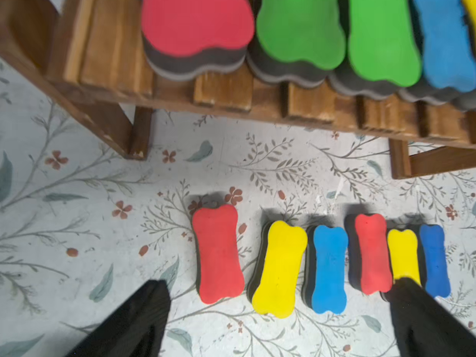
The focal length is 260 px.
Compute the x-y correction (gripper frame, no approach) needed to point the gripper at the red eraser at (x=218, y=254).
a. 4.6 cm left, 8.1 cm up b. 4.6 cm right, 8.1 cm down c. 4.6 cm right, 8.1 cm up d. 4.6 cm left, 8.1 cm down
d
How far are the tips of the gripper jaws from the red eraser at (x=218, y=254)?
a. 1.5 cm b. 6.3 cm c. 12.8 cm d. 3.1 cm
c
